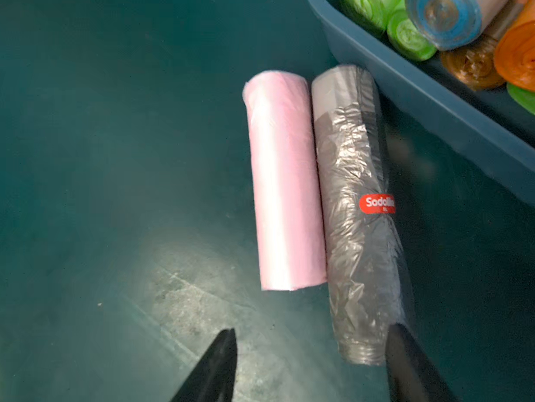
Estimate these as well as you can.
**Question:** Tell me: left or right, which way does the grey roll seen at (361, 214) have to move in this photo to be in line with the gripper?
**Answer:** left

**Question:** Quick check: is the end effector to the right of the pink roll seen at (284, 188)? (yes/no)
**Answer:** yes

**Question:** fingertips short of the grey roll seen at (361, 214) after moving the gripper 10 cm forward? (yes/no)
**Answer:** no

